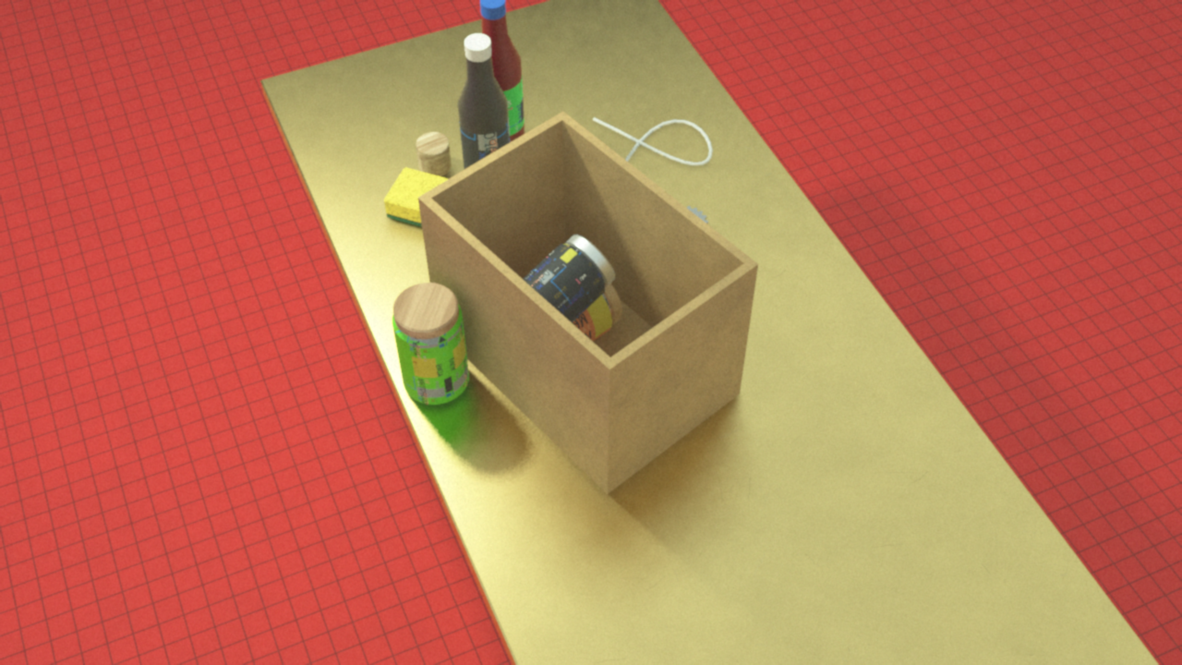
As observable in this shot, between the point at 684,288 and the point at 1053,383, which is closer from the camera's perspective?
the point at 684,288

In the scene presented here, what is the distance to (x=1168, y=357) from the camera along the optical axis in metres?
2.406

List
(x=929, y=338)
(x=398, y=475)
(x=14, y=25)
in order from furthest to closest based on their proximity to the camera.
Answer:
(x=14, y=25) > (x=929, y=338) > (x=398, y=475)

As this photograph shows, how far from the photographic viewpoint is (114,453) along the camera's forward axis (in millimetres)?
2280

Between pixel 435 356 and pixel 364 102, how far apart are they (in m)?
0.530

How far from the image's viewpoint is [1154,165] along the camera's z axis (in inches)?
106.56

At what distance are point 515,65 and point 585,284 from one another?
367 millimetres

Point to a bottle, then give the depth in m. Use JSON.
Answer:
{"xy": [481, 104], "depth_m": 1.606}

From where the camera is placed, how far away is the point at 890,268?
8.325 ft

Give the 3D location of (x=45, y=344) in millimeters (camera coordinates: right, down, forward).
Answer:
(-969, 22, 2424)

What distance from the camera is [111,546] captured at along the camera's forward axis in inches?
85.41

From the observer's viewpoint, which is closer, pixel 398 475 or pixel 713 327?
pixel 713 327

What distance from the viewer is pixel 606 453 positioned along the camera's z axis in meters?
1.398

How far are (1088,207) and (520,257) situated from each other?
1.475 metres

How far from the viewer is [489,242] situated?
154.4 cm

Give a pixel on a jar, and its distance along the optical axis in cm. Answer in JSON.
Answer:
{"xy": [430, 343], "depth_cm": 143.7}

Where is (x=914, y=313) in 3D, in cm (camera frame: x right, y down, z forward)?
(58.6, -3.4, 246.9)

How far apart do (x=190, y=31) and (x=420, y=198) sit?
5.800ft

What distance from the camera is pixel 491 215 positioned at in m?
1.515
